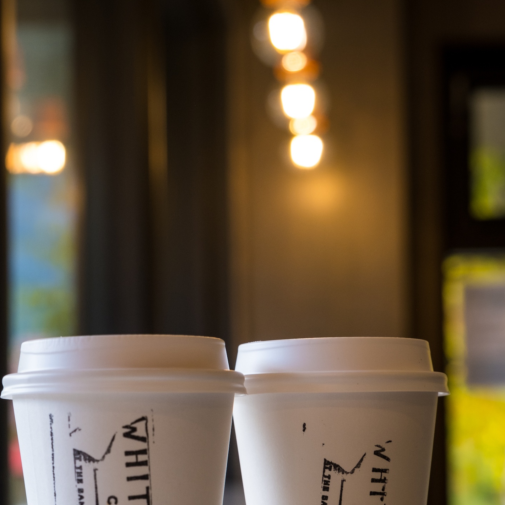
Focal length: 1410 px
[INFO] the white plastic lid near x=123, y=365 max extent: 0.088 meters
